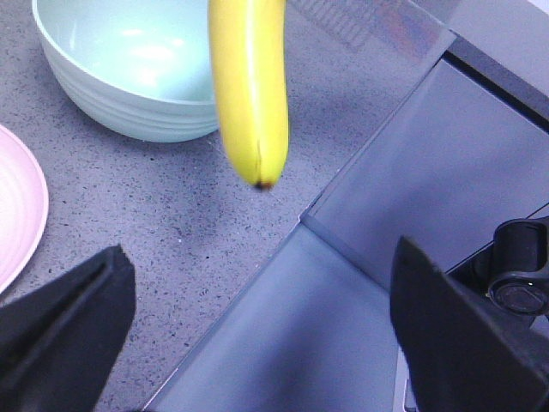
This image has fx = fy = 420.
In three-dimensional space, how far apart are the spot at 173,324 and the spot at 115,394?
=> 5.7 centimeters or so.
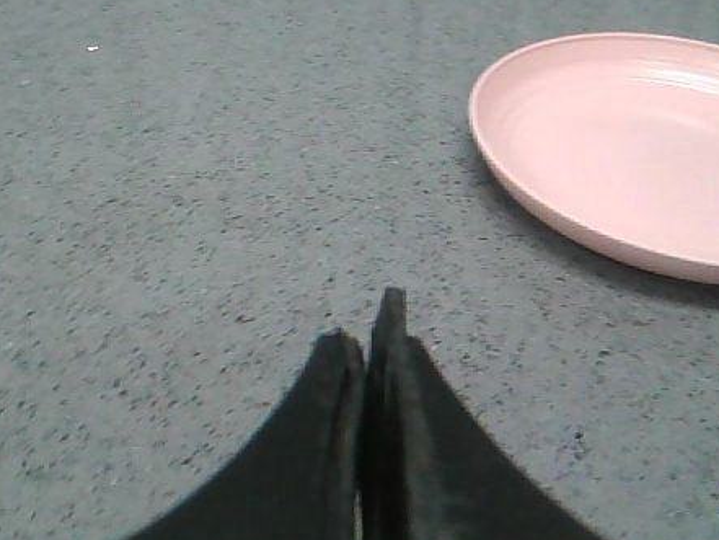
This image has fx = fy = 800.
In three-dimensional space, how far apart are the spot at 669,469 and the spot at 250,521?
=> 22.6 centimeters or so.
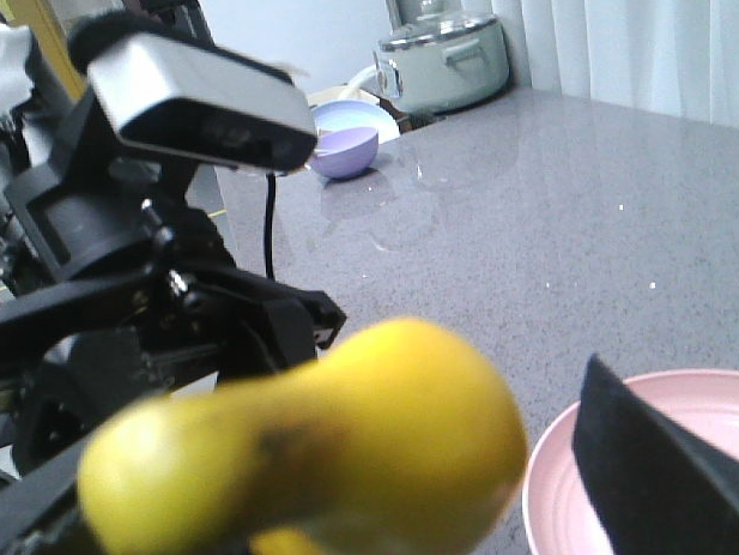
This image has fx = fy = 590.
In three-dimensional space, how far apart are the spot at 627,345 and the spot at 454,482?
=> 42.0 centimeters or so.
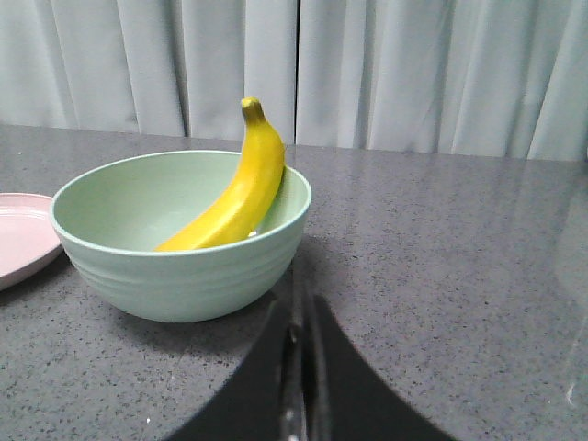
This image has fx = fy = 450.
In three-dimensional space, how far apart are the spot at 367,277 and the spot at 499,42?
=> 45.6 centimeters or so.
